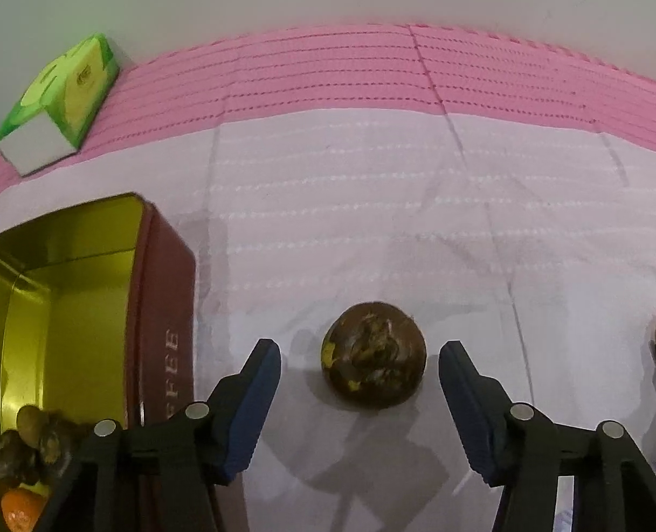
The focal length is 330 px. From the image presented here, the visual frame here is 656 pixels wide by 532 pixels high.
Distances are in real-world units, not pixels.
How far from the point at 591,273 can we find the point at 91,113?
41.7 centimetres

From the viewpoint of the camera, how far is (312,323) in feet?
0.47

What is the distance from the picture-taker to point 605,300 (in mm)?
134

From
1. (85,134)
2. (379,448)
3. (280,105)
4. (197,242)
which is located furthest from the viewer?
(85,134)

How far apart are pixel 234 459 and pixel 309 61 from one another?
272 mm

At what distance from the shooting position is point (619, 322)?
0.13m

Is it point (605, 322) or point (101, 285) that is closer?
point (605, 322)

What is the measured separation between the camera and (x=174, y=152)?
0.657 feet

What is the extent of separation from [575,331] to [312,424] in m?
0.13

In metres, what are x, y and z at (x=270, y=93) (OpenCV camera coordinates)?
(-0.045, -0.128, 0.221)

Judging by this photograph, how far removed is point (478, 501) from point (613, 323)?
0.384 feet

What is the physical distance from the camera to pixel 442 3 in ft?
0.76

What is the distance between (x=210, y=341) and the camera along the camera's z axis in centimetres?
14.5

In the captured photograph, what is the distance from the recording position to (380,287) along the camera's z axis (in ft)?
0.49

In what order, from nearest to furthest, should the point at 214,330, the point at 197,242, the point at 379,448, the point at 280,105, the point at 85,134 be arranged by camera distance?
the point at 379,448 → the point at 214,330 → the point at 197,242 → the point at 280,105 → the point at 85,134

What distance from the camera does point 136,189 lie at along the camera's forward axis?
0.625 ft

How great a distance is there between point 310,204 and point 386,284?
0.06 metres

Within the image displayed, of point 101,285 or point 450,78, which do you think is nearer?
point 101,285

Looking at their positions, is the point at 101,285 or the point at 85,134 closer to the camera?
the point at 101,285

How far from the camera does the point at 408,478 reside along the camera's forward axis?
0.369 ft

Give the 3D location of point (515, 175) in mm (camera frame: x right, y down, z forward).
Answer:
(112, -55, 172)

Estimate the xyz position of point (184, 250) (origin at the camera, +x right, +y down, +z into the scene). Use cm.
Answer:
(-7.0, -0.7, 15.1)
